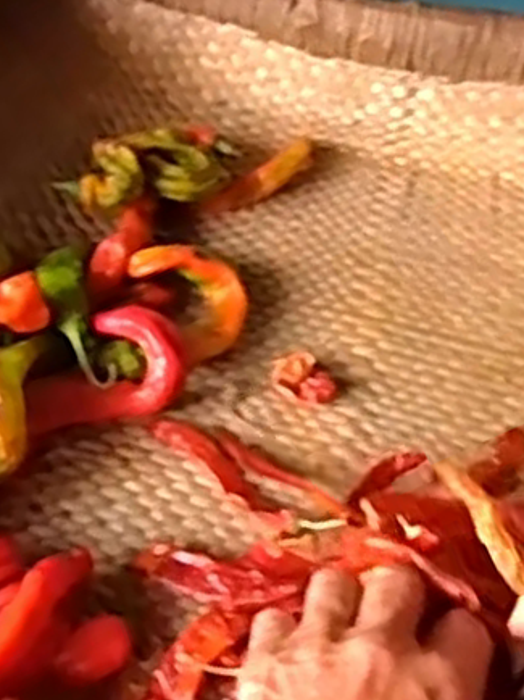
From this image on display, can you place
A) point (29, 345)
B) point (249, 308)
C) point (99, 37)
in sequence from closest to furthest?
point (29, 345) < point (249, 308) < point (99, 37)

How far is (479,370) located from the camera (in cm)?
60.7

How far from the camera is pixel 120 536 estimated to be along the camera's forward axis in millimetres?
521

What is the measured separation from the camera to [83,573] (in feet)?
1.57

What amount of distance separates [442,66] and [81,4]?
0.818 ft

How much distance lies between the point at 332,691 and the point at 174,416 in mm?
238

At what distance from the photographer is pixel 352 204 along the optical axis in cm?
71.6

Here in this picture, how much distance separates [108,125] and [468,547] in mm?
413

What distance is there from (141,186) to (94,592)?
0.25 metres

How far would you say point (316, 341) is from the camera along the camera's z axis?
0.61 m

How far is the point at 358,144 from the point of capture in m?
0.76

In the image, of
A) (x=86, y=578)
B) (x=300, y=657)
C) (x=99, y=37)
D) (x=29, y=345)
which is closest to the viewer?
(x=300, y=657)

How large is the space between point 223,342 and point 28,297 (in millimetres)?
113

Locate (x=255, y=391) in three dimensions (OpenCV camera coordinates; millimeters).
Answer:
(-4, 22, 583)

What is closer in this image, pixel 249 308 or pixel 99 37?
pixel 249 308

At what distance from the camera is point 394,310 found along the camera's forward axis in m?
0.64

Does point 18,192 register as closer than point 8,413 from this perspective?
No

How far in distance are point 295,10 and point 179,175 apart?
13.9 cm

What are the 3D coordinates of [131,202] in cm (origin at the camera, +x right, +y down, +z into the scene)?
(-7.9, -9.0, 63.8)

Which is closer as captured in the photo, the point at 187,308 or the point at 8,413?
the point at 8,413

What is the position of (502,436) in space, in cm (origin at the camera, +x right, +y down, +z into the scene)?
(12.4, 4.4, 57.0)

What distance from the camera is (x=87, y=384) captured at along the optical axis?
550 millimetres

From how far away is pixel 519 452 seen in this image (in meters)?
0.56
